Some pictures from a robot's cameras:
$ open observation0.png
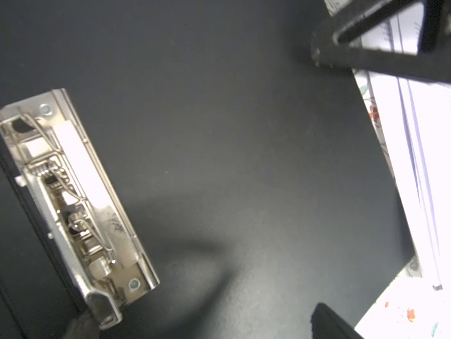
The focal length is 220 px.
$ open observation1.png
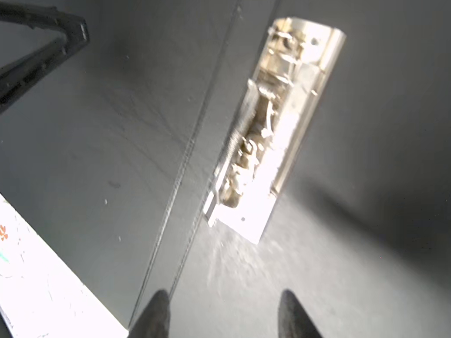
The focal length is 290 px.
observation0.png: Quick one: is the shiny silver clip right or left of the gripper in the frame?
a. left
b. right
a.

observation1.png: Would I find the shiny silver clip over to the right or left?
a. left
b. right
b.

